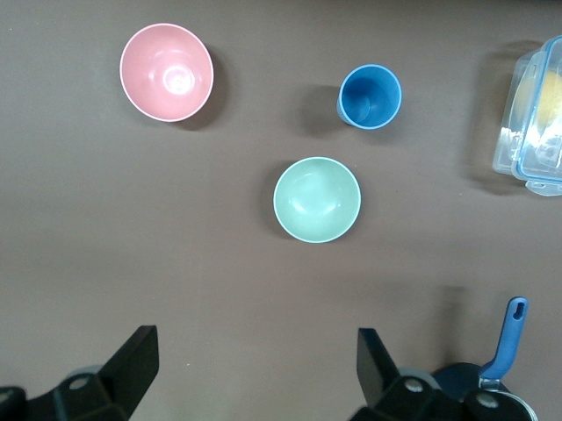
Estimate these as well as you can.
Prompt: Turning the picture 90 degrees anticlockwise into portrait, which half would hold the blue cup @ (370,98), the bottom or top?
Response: Top.

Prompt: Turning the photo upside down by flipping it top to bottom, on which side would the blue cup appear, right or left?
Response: Right.

